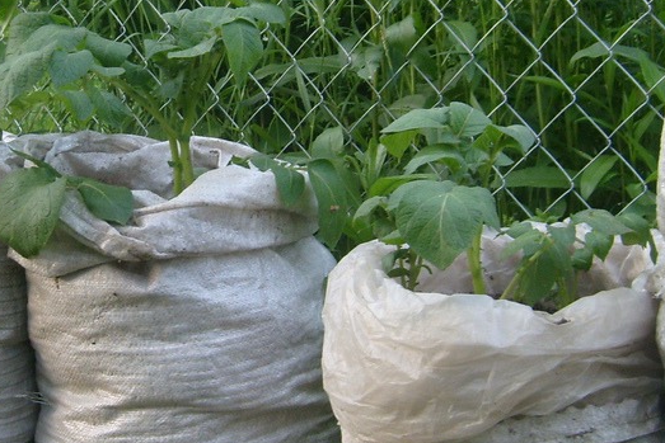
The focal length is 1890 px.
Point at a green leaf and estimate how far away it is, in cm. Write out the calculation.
Pixel: (441, 217)
Edges: (394, 217), (499, 218)
Size in the image = sqrt((499 - 394)^2 + (218 - 217)^2) = 105 px
True size: about 11.5 cm
Distance = focal length * true size / size in the image = 1890 * 11.5 / 105 = 207.0 cm
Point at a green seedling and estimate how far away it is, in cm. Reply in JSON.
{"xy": [127, 92], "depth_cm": 256.5}
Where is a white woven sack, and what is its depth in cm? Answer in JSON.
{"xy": [178, 371], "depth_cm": 238.7}
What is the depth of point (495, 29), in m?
2.51
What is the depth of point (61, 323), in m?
2.47
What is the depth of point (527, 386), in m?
2.07
